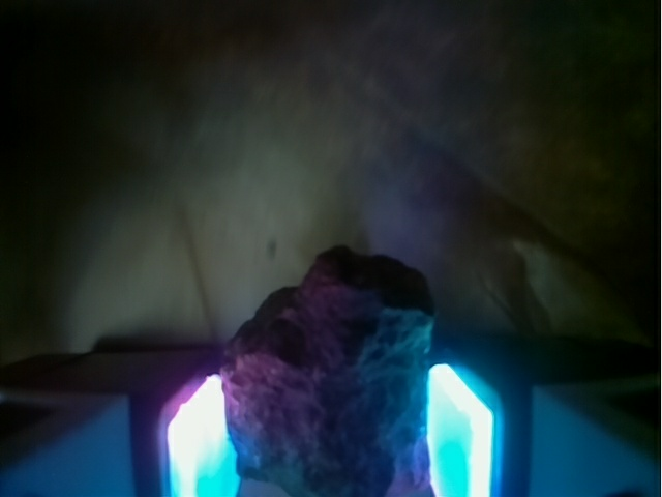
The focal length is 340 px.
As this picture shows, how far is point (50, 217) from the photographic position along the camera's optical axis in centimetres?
7.1

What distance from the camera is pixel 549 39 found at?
92mm

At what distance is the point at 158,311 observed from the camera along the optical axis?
72 millimetres

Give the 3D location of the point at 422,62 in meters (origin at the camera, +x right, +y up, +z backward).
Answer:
(0.028, 0.049, -0.086)

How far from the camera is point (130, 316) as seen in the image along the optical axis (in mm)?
71

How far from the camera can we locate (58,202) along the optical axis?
0.236ft

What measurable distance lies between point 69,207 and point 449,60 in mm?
100

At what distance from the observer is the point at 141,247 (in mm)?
73

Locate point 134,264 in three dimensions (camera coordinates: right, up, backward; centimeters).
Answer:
(-3.9, -0.2, -7.3)

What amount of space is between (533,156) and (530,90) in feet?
0.064

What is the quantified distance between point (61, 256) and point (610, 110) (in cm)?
15.0

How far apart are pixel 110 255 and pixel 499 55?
0.364 feet

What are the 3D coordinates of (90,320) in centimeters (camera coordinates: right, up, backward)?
(-4.8, -1.4, -7.0)

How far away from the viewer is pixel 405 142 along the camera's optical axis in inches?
3.27

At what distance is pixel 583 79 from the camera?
0.092 m

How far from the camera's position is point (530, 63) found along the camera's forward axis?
0.295 feet

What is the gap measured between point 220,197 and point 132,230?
20 mm

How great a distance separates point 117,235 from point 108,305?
0.60 inches
